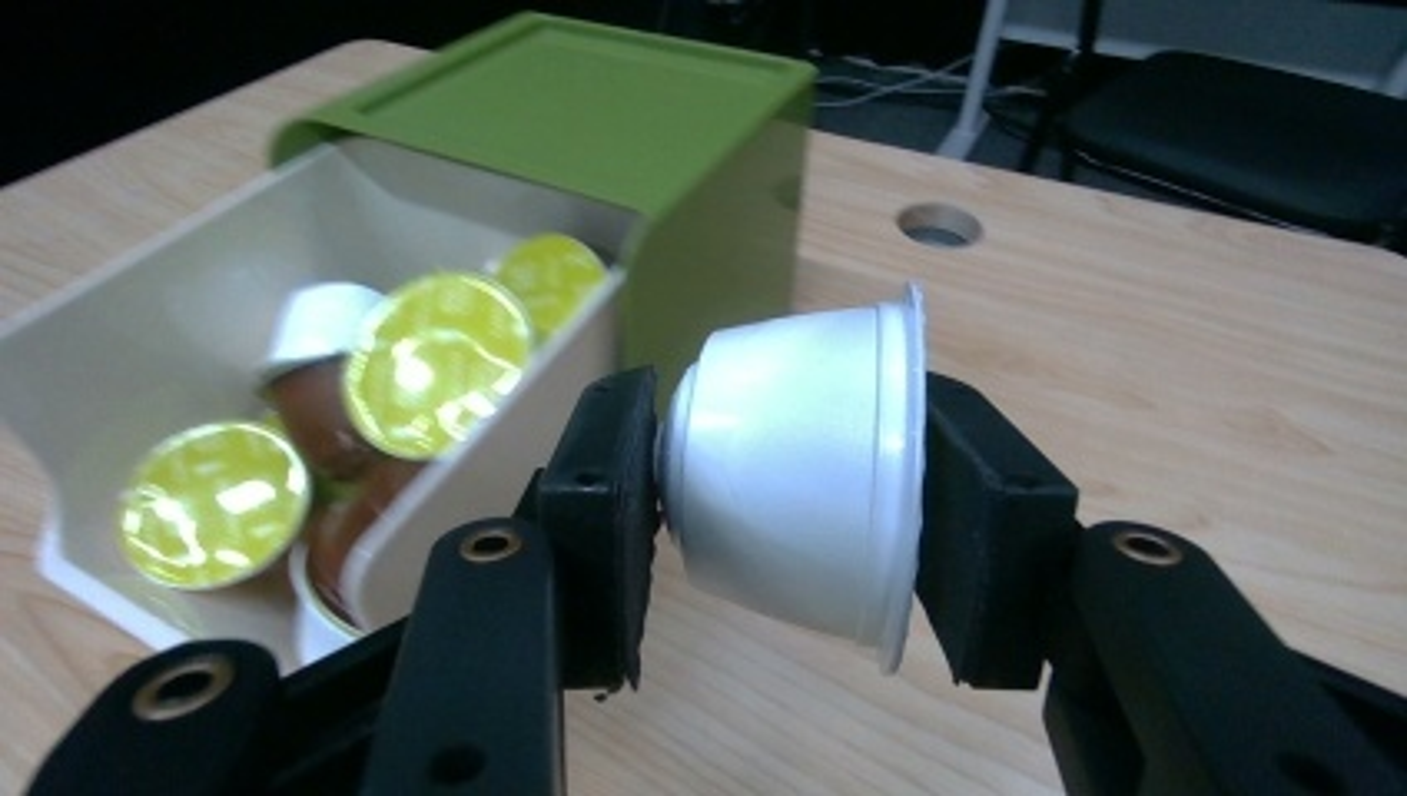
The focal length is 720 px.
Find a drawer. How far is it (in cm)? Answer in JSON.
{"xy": [124, 349], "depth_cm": 21.1}
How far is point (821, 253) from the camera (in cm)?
40.5
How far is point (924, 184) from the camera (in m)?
0.460
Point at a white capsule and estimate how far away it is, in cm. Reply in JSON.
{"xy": [798, 472], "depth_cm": 8.5}
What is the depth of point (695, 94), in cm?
25.7
